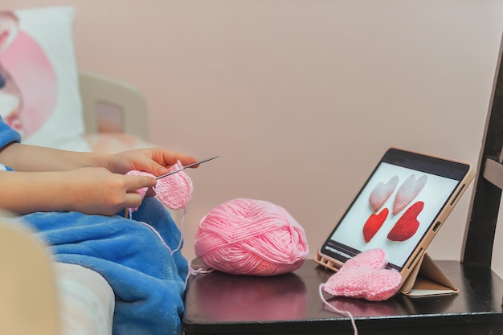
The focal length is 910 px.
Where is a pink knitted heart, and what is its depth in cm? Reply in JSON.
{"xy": [365, 278], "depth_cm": 118.3}
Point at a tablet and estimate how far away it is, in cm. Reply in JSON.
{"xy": [398, 209], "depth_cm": 128.9}
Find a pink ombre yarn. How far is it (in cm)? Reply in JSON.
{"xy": [251, 238], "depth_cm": 124.1}
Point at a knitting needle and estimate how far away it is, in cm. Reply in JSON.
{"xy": [186, 167], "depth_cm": 120.9}
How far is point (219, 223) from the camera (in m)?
1.267
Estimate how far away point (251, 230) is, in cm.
124.6
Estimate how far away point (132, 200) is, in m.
1.084
